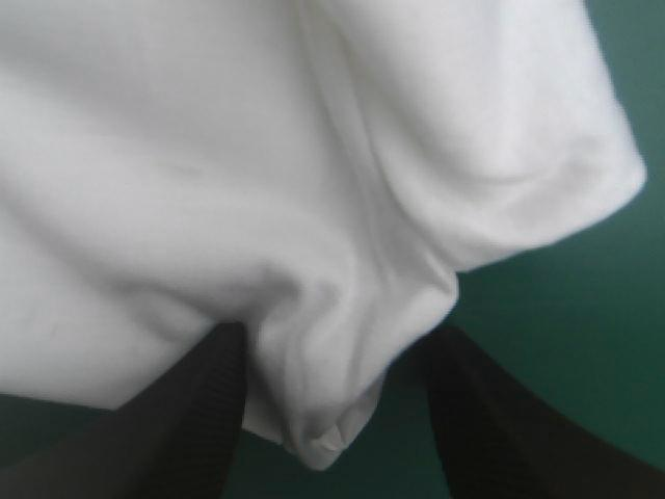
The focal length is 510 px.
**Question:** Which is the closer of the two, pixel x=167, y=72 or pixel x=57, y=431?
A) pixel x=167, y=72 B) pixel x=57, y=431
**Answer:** A

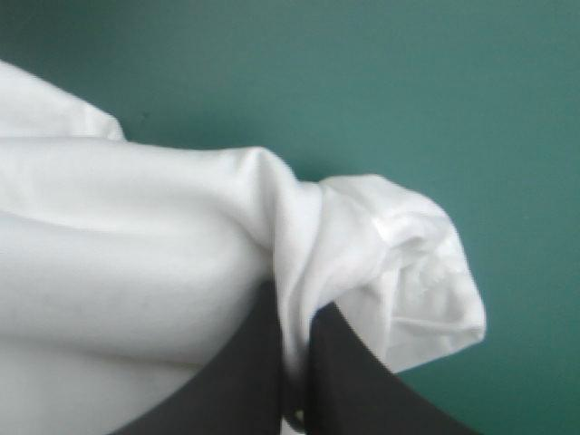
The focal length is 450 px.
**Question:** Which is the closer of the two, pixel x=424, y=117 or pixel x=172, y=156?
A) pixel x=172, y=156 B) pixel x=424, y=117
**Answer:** A

